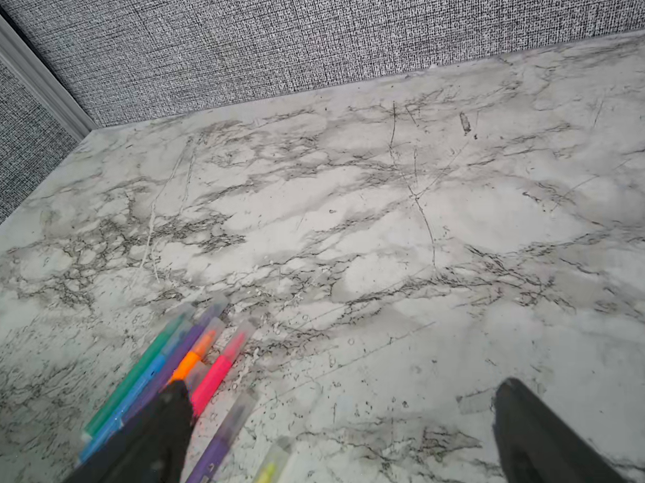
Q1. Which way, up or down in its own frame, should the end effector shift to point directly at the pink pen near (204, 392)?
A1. Down.

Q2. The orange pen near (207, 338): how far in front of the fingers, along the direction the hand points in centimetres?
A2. About 19.0 centimetres.

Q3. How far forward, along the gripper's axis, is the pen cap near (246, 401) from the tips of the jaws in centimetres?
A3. About 13.0 centimetres.

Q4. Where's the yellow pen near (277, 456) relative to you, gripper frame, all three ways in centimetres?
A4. 5.4 centimetres to the left, 19.3 centimetres down, 9.7 centimetres forward.

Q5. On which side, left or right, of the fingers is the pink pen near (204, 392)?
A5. Left.

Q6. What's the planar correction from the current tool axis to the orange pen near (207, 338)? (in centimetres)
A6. 13.9 centimetres to the left, 17.6 centimetres down.

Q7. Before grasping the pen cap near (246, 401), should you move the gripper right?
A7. No.

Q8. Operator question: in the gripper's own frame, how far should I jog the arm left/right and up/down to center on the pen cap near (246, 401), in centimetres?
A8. 8.6 centimetres to the left, 18.1 centimetres down.

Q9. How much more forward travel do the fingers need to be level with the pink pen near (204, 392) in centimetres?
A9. About 14.3 centimetres.

